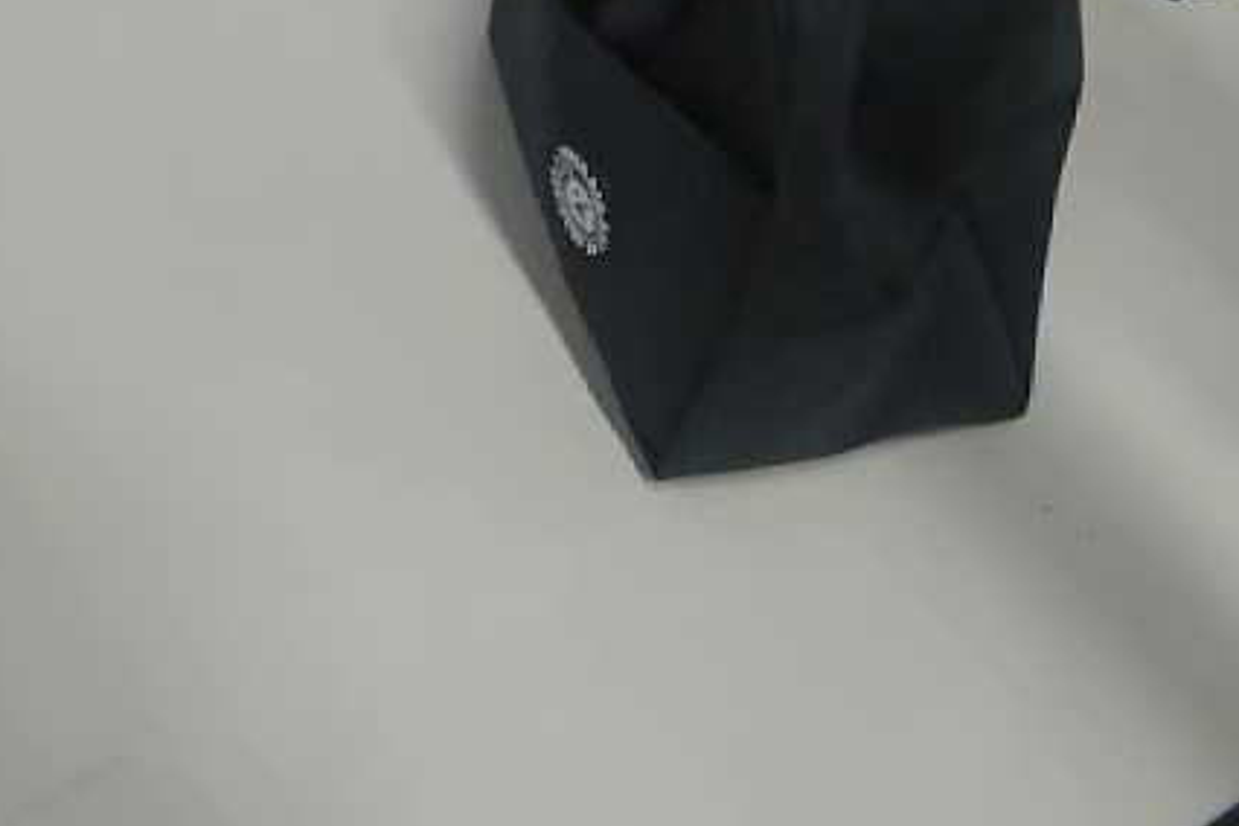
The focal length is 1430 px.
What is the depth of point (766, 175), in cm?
34.7
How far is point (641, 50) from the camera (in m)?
0.383
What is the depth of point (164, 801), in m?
0.369
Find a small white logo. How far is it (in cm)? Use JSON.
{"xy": [577, 199], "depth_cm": 42.0}
